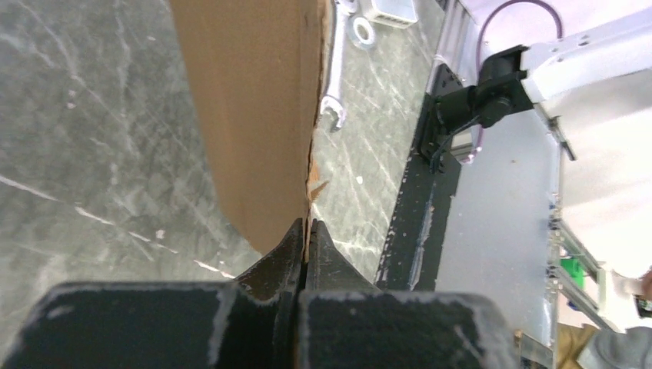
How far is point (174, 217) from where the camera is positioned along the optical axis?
29.1cm

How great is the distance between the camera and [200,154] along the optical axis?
0.31 m

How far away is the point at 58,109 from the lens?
0.827 ft

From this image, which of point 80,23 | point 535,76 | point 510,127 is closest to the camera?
point 80,23

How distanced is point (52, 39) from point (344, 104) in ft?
0.98

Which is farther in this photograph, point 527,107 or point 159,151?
point 527,107

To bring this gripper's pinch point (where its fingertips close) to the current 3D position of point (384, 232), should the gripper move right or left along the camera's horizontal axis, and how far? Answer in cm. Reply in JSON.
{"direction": "right", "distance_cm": 8.5}

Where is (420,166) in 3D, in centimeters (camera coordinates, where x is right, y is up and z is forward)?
(14.8, 3.1, 51.3)

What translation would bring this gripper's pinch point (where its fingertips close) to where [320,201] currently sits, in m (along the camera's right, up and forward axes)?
(0.000, 0.001, 0.241)

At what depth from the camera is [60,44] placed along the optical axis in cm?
25.9

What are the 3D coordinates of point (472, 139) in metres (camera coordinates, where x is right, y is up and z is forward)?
(0.267, 0.085, 0.600)

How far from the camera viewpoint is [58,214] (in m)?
0.24

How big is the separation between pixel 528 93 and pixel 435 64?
194 millimetres

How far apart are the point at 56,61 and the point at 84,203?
113 mm

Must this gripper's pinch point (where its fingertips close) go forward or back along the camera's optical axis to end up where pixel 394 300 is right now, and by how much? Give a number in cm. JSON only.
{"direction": "back", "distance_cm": 11.6}

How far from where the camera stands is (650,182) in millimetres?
1074

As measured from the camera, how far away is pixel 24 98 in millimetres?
241

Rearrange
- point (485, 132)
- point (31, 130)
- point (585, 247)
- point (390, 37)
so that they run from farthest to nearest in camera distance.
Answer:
point (585, 247), point (485, 132), point (390, 37), point (31, 130)

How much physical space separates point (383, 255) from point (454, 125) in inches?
9.76

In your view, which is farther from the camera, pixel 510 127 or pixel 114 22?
pixel 510 127

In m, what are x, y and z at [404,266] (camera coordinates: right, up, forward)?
(0.109, -0.110, 0.457)

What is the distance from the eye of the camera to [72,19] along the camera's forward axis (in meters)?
0.27

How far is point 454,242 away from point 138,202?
1.499 ft

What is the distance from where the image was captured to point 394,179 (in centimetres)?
47.4

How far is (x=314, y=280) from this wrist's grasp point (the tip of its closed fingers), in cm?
6.9

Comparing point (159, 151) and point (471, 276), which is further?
point (471, 276)

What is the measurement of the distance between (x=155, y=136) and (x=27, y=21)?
118mm
